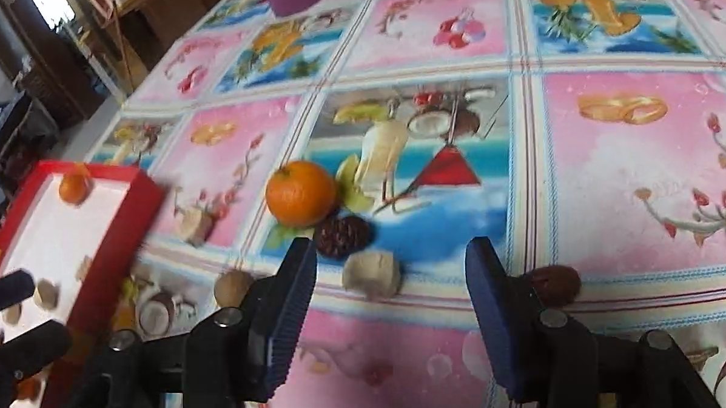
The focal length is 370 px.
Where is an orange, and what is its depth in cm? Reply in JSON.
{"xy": [301, 192], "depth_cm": 17.3}
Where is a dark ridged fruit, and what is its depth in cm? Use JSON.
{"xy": [343, 234], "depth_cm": 16.7}
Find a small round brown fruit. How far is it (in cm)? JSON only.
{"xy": [234, 286], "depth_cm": 15.7}
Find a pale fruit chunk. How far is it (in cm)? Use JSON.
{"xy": [372, 274], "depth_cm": 14.1}
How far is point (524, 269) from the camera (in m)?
0.14
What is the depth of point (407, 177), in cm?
19.3
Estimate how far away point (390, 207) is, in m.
0.18
